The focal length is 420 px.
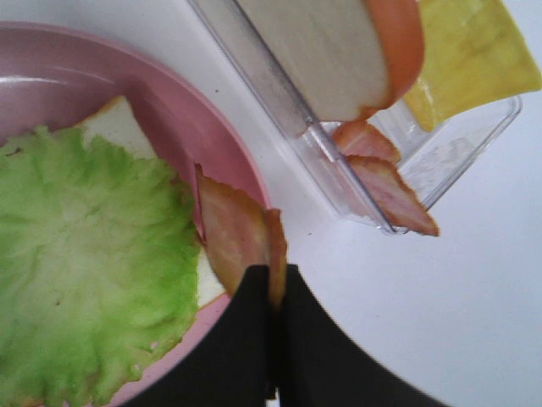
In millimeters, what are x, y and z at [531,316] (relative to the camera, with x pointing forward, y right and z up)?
(334, 207, -104)

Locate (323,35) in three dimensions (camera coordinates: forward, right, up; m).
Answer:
(0.152, 0.020, 0.054)

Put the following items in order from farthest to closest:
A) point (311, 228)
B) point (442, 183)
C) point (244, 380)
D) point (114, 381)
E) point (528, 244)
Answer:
point (528, 244), point (311, 228), point (442, 183), point (114, 381), point (244, 380)

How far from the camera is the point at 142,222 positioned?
19.5 centimetres

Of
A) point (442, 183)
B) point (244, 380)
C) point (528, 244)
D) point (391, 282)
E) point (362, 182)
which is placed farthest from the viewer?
point (528, 244)

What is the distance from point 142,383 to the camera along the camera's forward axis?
0.207 metres

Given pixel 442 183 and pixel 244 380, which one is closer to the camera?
pixel 244 380

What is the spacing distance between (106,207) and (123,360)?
0.223 ft

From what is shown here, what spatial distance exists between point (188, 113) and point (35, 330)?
0.118 metres

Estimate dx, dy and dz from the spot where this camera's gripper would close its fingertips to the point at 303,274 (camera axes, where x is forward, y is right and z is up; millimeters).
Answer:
(137, 21, -23)

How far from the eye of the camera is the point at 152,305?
0.194 meters

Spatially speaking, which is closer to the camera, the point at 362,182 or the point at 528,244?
the point at 362,182

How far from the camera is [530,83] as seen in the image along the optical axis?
0.246 meters

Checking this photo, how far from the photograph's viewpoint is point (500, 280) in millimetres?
322

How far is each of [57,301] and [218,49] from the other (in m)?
0.154

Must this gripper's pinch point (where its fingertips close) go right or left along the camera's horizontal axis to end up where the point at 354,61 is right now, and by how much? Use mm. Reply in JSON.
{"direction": "right", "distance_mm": 30}

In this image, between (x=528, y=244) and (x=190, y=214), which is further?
(x=528, y=244)

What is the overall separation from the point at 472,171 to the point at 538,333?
0.473 ft

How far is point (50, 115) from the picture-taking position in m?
0.200

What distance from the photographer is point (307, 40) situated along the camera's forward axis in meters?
0.165

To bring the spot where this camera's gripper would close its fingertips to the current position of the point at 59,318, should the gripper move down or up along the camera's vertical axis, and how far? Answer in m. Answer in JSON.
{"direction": "down", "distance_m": 0.024}

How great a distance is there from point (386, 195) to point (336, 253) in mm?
82

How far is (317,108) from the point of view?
0.654 ft

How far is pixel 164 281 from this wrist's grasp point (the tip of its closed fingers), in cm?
9.1

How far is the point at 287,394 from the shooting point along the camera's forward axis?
83 millimetres

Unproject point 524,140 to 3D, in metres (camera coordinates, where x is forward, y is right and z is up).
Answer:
(0.340, 0.206, 0.036)

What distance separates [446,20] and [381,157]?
0.091m
